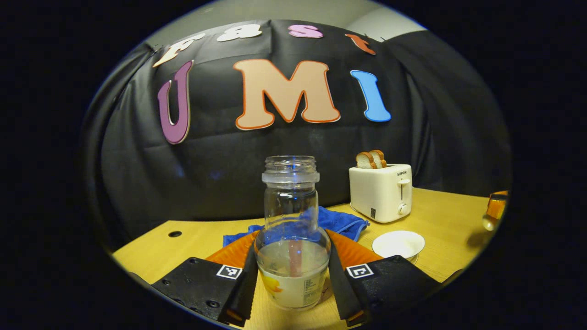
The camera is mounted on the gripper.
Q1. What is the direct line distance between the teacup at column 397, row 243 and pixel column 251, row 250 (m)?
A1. 0.271 m.

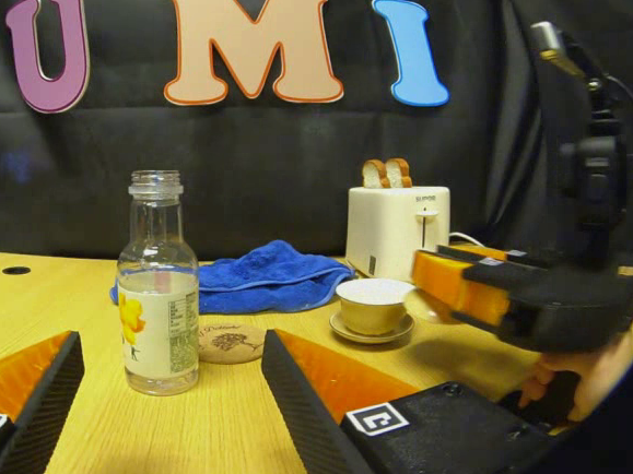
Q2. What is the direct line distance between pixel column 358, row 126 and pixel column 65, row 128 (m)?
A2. 0.567 m.

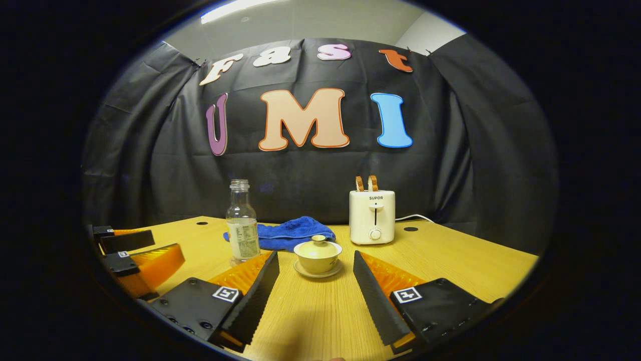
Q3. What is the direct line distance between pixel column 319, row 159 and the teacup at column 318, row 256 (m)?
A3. 0.465 m.

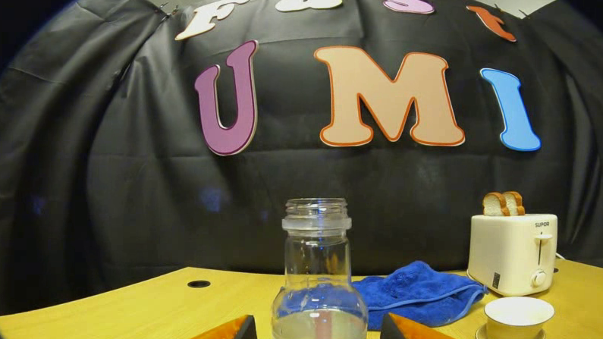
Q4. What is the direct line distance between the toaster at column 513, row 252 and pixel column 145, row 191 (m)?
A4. 0.868 m.

